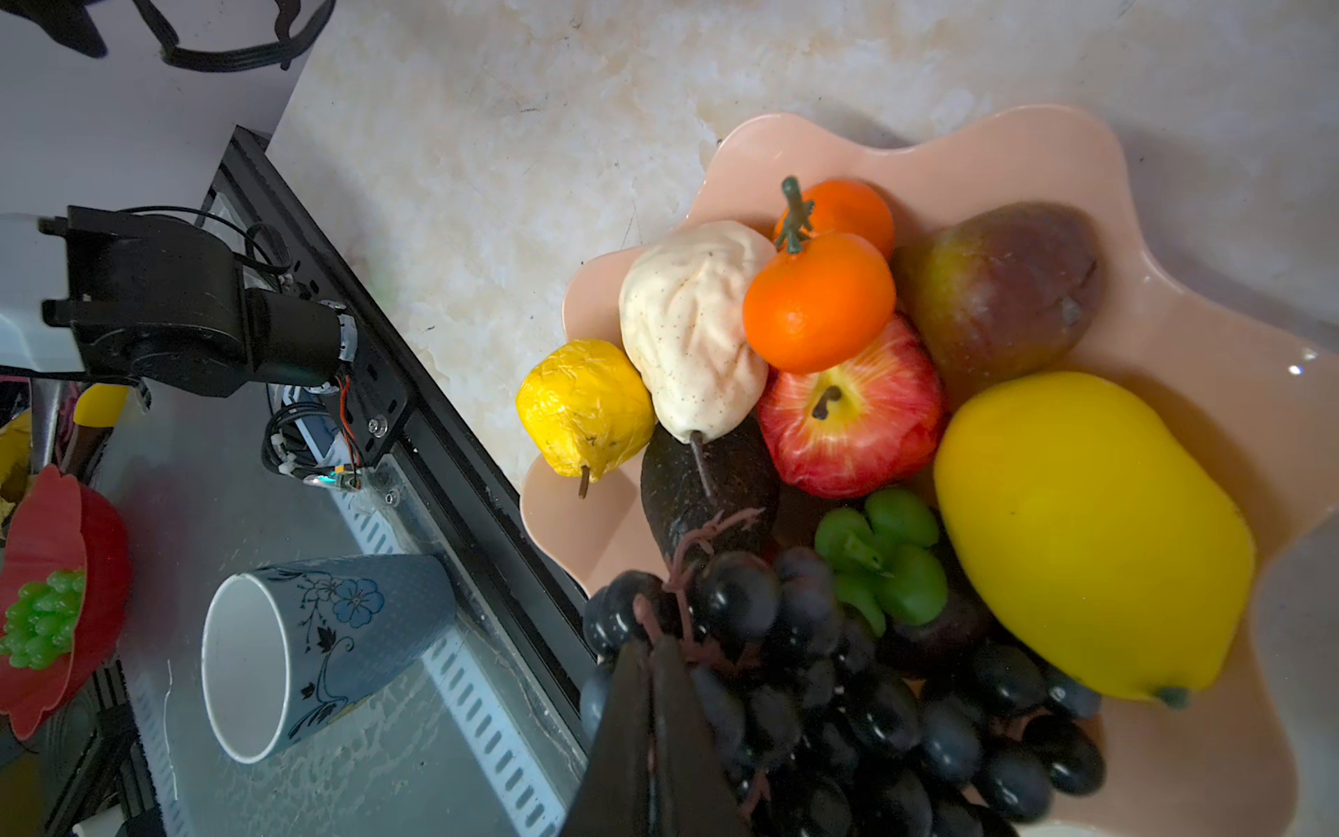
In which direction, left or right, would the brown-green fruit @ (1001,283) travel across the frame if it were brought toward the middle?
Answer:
Left
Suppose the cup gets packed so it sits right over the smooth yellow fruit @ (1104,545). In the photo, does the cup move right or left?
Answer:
Right
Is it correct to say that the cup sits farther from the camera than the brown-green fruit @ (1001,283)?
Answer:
Yes
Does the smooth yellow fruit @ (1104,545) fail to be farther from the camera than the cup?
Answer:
Yes
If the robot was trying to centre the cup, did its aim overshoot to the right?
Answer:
Yes
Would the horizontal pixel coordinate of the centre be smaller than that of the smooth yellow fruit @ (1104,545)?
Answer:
Yes
